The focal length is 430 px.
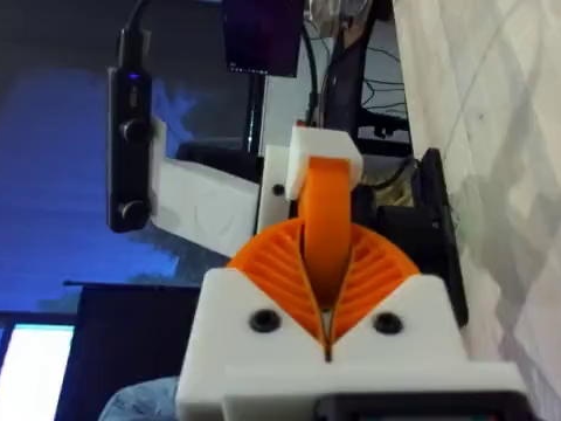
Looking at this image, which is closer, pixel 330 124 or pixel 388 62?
pixel 330 124

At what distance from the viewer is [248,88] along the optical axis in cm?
254.6

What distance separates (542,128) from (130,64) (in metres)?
0.29

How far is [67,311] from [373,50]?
2.13 m

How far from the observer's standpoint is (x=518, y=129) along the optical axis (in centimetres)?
32.2

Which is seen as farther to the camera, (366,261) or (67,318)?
(67,318)

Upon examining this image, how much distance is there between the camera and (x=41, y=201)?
8.156 ft

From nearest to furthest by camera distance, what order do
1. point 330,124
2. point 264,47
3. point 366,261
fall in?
point 366,261, point 330,124, point 264,47

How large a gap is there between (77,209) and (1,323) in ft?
2.20

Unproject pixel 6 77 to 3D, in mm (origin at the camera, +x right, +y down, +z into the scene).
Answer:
(-1626, -793, 2679)

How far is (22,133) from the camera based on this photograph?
2587 millimetres

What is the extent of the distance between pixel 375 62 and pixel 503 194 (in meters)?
2.21

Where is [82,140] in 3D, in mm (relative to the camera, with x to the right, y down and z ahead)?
(-1150, -408, 2595)

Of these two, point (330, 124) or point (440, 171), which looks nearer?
point (440, 171)

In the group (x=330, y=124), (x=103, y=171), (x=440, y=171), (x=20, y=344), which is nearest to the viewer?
(x=440, y=171)

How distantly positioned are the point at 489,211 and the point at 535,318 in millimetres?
105

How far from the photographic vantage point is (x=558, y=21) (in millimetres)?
283

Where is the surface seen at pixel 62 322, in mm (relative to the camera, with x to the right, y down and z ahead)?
(-1117, 576, 2315)

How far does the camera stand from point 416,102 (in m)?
0.56

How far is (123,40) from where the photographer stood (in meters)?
0.30

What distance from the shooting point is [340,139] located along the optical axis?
24.2 cm

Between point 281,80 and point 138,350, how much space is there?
1617 mm

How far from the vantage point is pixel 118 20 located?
282.3cm
